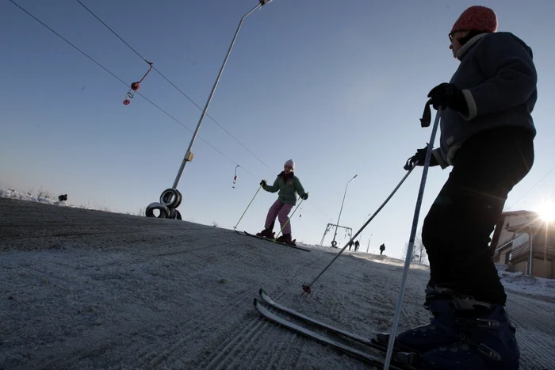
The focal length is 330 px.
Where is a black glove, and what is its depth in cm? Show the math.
Location: (448, 98)
Endpoints: (430, 91), (468, 106)
Apparent span = √((468 - 430)² + (106 - 91)²) = 41 px
Physical span ≈ 17.6 cm
Distance = focal length · physical span / apparent span = 330 · 17.6 / 41 = 141.7 cm
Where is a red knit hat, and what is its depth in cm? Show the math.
Location: (476, 20)
Endpoints: (453, 24), (496, 18)
Apparent span = √((496 - 453)² + (24 - 18)²) = 43 px
Physical span ≈ 23.3 cm
Distance = focal length · physical span / apparent span = 330 · 23.3 / 43 = 178.8 cm
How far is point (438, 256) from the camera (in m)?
1.45
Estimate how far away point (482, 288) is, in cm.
128.5
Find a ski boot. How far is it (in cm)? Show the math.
Location: (430, 329)
Endpoints: (399, 350), (452, 307)
Apparent span = √((452 - 399)² + (350 - 307)²) = 68 px
Physical span ≈ 29.4 cm
Distance = focal length · physical span / apparent span = 330 · 29.4 / 68 = 142.7 cm
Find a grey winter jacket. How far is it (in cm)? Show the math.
Location: (490, 91)
Endpoints: (444, 167), (520, 40)
Apparent span = √((520 - 444)² + (167 - 40)²) = 148 px
Physical span ≈ 66.3 cm
Distance = focal length · physical span / apparent span = 330 · 66.3 / 148 = 147.8 cm
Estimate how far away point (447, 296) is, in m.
1.36
